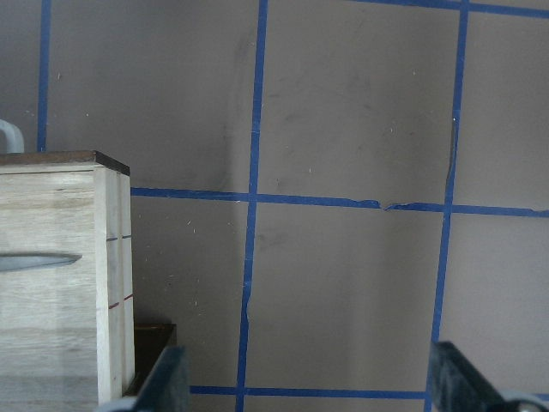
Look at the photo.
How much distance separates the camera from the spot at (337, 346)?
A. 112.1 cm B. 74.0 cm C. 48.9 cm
C
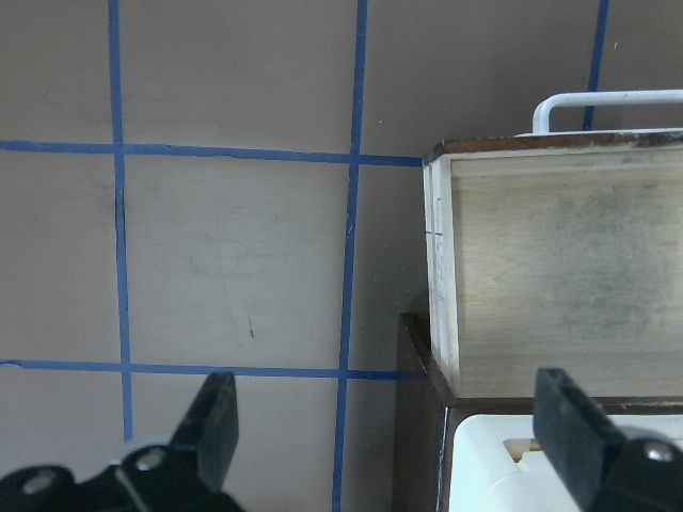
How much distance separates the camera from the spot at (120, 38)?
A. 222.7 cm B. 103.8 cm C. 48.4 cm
C
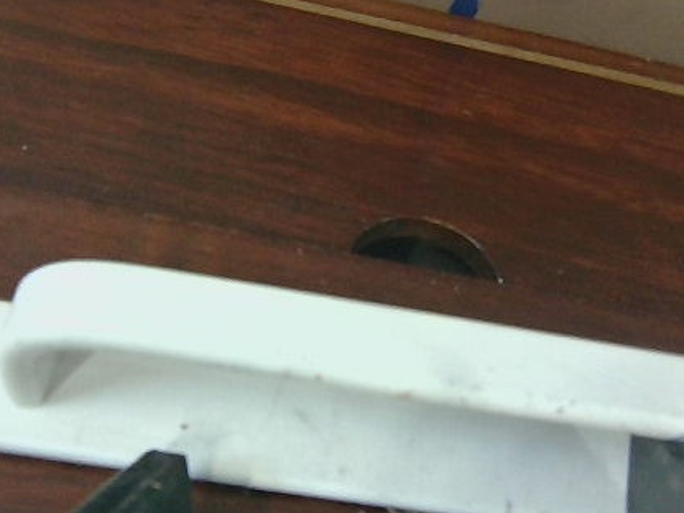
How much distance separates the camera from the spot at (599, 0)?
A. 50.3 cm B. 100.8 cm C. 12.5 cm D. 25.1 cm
D
